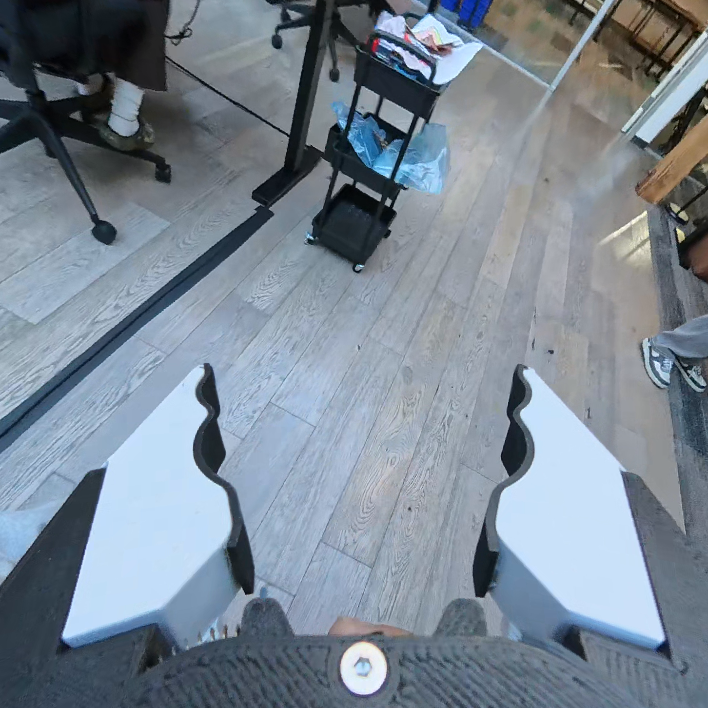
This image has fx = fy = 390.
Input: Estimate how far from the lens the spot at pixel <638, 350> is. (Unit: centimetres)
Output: 211.0
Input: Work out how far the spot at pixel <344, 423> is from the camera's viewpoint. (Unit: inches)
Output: 50.2
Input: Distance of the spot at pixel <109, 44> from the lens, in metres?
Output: 1.236
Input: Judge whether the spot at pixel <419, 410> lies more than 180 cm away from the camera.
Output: No.
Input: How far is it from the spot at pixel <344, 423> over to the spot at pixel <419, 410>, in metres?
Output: 0.301
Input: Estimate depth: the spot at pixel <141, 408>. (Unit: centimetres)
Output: 110.1
